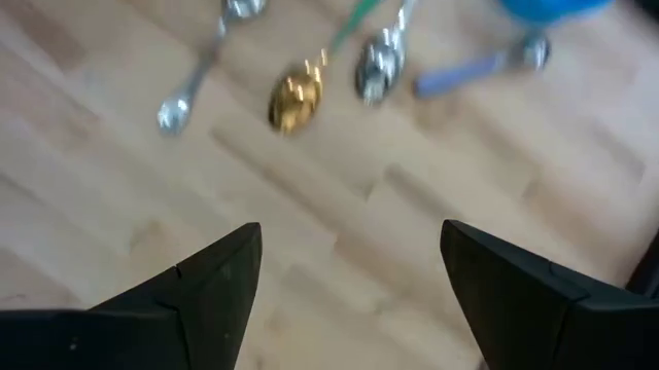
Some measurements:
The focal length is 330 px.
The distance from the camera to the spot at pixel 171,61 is 32 centimetres.
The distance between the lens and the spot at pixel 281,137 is 32 centimetres.
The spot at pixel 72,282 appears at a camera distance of 30 centimetres.
